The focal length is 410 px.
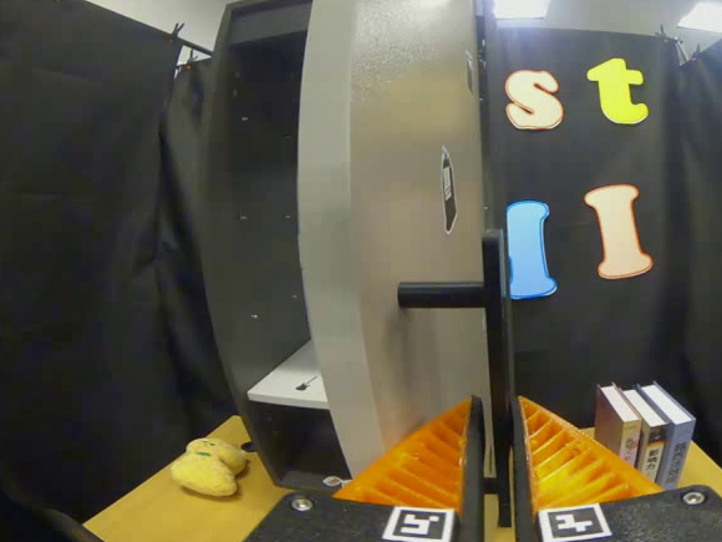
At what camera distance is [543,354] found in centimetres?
113.4

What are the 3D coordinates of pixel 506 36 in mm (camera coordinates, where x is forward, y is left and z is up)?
(1132, -442, 935)

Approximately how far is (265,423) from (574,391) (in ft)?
3.103

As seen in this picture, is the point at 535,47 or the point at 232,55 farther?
the point at 535,47

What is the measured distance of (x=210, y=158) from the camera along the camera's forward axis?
529 millimetres

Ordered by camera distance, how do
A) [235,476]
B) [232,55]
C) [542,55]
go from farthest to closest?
[542,55] → [235,476] → [232,55]

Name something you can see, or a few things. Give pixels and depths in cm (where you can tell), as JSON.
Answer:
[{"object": "speckled grey door", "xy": [391, 175]}, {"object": "dark cabinet", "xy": [254, 237], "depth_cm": 66.2}, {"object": "wooden table", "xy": [173, 530]}]

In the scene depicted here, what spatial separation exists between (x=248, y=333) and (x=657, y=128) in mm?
1314

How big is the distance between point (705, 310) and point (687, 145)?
0.608 meters

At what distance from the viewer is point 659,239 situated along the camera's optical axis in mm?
969

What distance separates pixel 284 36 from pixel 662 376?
137.9cm

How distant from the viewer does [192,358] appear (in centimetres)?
121.4

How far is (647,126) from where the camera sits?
980mm

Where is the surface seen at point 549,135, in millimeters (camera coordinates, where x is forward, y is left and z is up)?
(1105, -570, 489)

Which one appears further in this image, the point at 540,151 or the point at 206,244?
the point at 540,151

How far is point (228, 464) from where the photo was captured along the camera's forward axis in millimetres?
732

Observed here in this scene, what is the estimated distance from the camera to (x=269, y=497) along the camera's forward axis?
70.0cm

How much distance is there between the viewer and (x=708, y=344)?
809 millimetres
